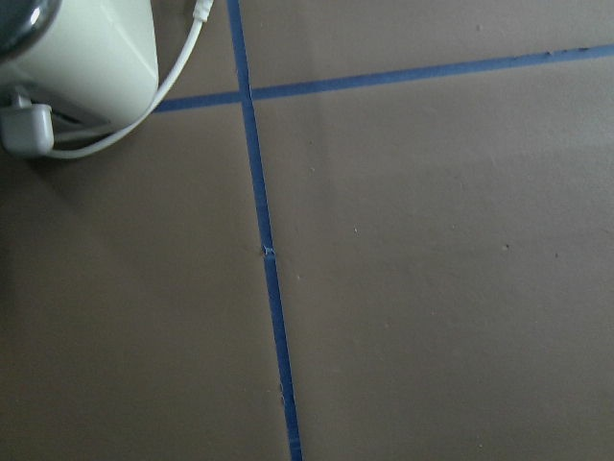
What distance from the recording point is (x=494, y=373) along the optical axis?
0.394 m

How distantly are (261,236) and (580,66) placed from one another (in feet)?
1.041

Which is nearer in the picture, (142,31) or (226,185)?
(142,31)

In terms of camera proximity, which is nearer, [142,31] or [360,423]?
[142,31]

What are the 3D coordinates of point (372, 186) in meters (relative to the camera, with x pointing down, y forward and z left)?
(-0.040, 0.385, -0.056)

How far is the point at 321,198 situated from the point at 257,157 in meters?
0.065

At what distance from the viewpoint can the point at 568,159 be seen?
0.392 meters

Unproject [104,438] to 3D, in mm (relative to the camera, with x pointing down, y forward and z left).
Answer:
(175, 380, 174)

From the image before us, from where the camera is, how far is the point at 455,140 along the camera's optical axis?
387 mm

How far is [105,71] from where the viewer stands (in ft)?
0.880

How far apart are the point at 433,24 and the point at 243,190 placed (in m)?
0.217

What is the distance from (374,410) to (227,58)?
32.8 centimetres

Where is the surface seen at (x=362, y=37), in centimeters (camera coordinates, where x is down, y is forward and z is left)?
(-16.7, 38.2, -4.7)

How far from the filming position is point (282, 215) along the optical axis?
0.383 m

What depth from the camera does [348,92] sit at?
382 mm

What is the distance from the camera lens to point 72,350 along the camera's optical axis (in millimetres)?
377

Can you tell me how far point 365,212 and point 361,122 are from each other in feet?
0.254

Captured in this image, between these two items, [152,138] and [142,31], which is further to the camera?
[152,138]

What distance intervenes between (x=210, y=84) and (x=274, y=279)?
17.4 centimetres

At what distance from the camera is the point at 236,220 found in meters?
0.381

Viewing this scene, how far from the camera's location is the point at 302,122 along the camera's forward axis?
1.251ft
